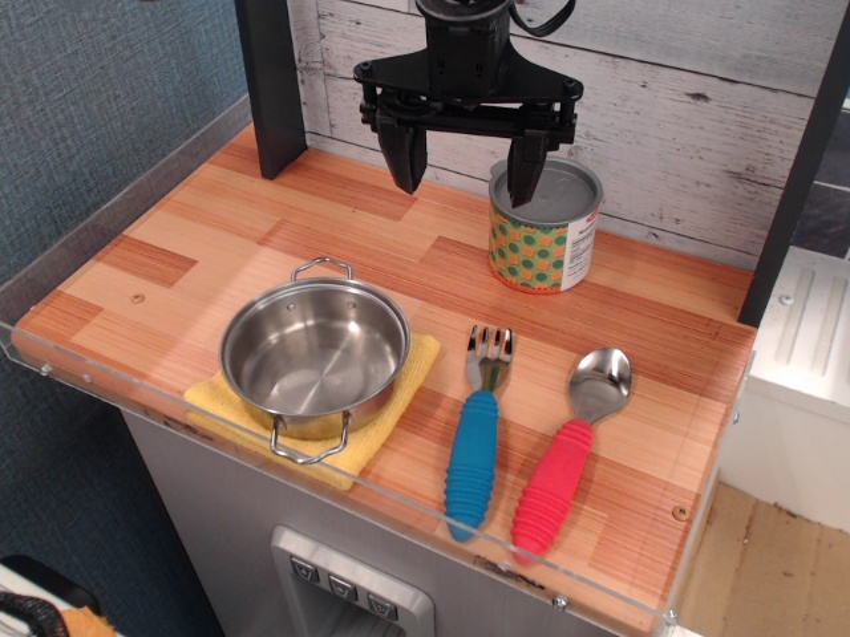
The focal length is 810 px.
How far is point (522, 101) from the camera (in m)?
0.35
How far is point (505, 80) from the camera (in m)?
0.36
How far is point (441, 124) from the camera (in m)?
0.38
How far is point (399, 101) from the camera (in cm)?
37.2
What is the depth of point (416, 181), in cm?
41.1
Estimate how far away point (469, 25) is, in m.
0.32
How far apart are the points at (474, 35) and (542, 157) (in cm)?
6.8
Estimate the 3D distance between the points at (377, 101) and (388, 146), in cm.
2.1
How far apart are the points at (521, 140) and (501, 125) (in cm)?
1.4
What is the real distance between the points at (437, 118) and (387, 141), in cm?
2.6
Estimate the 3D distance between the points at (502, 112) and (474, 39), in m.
0.05
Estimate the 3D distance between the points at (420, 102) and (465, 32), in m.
0.06
